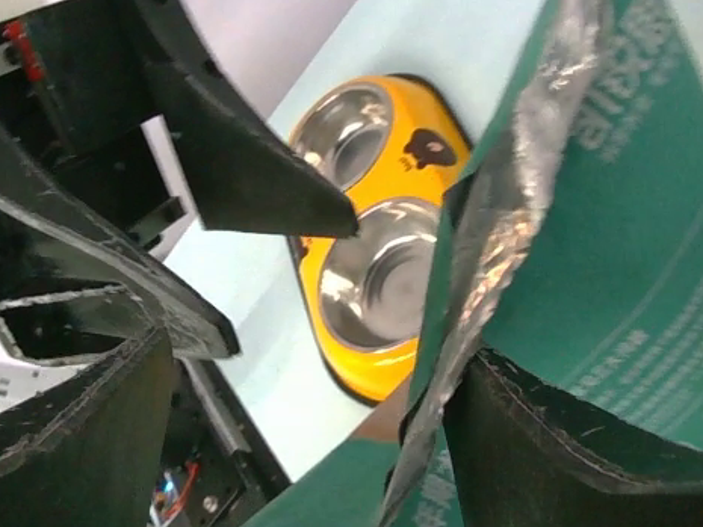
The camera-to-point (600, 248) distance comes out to eighteen centimetres.
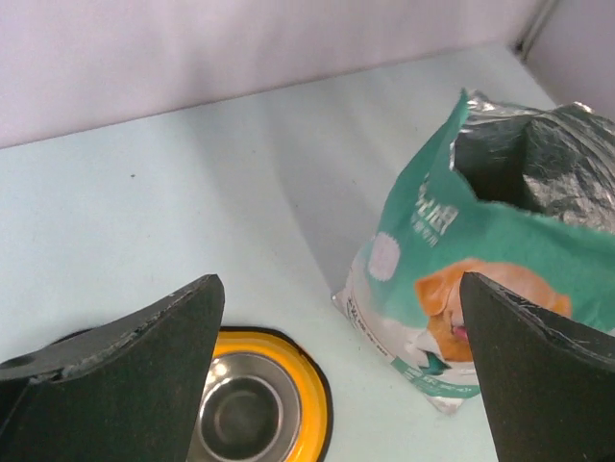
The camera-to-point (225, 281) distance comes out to fifty-nine centimetres.
